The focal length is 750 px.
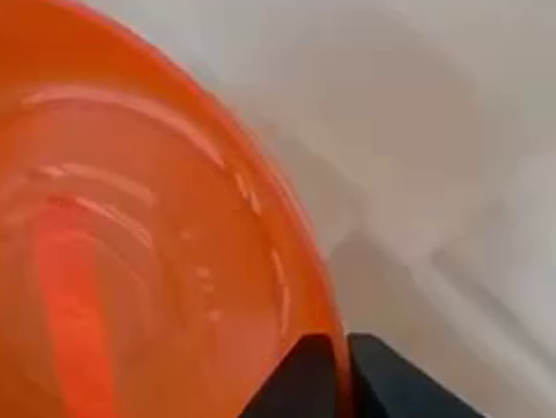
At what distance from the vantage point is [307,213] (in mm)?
227

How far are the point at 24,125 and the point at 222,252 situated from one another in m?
0.042

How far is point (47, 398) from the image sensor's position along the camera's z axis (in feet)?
0.451

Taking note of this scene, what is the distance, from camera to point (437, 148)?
0.696 ft

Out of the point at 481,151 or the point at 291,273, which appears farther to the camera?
the point at 481,151

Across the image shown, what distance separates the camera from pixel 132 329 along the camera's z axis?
13.6cm

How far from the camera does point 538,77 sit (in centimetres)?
20.0

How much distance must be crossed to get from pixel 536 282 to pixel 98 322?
0.130m

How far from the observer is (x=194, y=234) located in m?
0.133

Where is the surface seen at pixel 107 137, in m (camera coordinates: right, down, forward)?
(-0.030, -0.013, 0.133)

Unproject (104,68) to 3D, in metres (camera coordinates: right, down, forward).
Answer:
(-0.030, -0.025, 0.132)

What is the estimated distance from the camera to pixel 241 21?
222 millimetres

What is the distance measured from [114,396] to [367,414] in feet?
0.221

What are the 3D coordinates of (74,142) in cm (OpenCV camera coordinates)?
(-3.6, -1.2, 13.4)

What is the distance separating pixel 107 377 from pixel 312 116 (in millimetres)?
111

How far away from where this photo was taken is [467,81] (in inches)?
8.12

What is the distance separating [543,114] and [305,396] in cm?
14.5

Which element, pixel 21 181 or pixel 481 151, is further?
pixel 481 151

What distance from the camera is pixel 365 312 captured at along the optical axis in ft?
0.750

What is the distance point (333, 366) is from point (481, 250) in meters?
0.132
